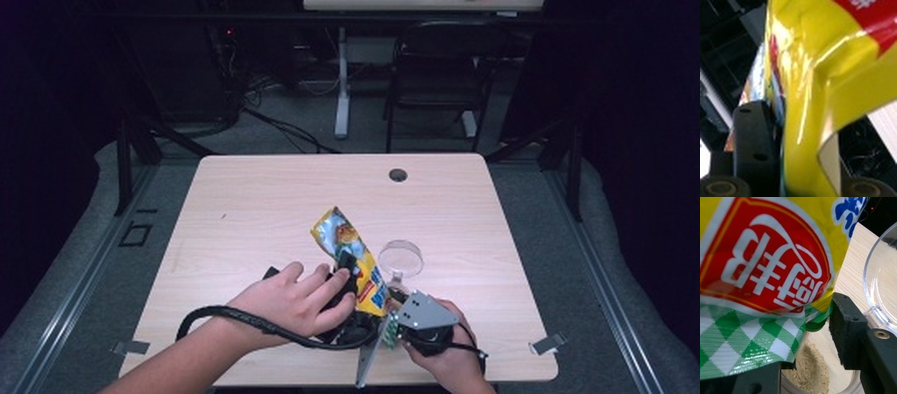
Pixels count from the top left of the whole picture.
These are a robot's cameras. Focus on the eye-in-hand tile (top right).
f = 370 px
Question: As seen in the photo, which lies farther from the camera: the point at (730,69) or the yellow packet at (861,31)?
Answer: The point at (730,69) lies farther out.

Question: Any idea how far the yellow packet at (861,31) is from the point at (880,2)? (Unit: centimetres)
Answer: That's roughly 0.6 cm.

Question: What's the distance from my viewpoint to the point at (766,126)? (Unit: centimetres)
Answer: Approximately 10.5 cm.

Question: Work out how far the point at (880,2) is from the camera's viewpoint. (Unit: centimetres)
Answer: 7.0 cm, roughly.

